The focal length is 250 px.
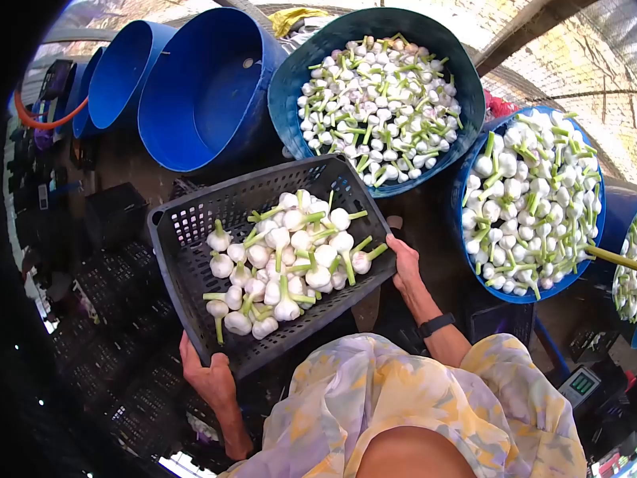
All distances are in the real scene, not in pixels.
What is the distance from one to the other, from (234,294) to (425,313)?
381mm

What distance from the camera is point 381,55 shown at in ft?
2.149

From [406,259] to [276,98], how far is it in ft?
1.929

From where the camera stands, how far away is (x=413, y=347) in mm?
380

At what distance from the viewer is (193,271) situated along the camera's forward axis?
1.667 feet

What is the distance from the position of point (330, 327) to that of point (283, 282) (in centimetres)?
27.1

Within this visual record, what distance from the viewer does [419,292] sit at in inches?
16.70

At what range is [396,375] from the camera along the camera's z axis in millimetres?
168

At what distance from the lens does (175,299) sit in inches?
12.23

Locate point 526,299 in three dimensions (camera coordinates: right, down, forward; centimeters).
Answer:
(67.5, 19.8, 56.4)

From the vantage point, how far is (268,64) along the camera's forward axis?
57.9 centimetres

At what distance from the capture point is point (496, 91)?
71.8 centimetres

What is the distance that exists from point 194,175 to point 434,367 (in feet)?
2.960

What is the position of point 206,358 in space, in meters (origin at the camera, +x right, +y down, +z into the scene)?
(-0.169, 0.168, 0.298)

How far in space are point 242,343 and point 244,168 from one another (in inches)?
28.94

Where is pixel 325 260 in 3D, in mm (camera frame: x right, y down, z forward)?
(15, 48, 541)

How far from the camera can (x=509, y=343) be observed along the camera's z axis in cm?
24.0

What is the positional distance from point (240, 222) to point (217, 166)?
1.152ft
